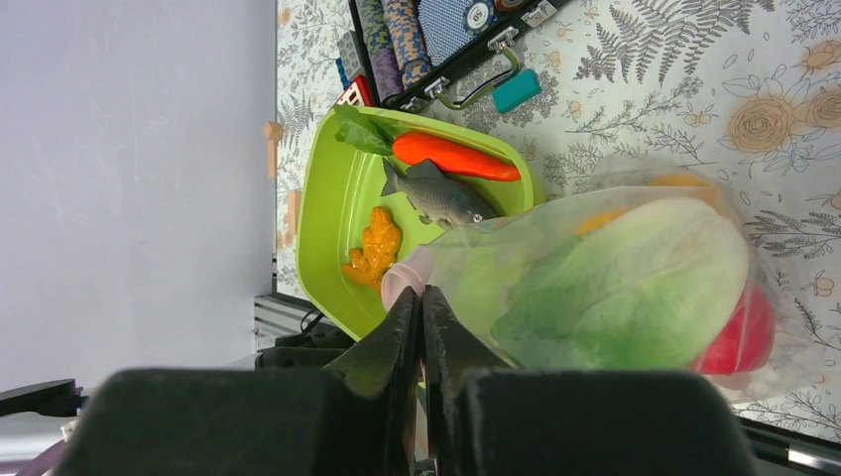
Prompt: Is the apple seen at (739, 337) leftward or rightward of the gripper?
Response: Right.

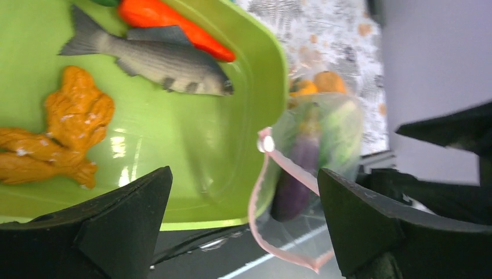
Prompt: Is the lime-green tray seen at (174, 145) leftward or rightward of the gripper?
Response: Left.

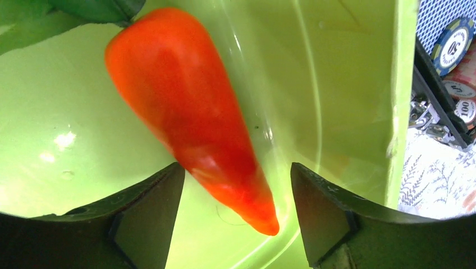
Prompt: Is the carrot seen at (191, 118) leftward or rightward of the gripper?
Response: Left.

